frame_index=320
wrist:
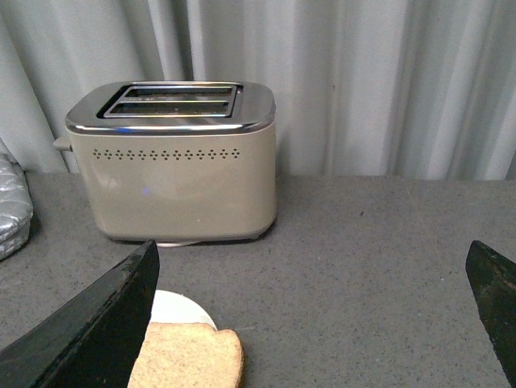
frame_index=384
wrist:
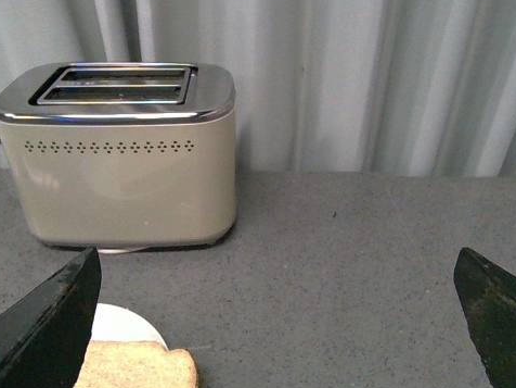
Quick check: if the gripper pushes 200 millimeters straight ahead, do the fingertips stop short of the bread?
no
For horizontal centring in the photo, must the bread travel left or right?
right
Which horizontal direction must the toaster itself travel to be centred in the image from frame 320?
right
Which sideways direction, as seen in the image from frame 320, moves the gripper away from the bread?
right
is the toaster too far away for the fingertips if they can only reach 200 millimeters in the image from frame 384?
yes
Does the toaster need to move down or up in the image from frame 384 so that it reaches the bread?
down
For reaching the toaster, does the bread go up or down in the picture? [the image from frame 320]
up
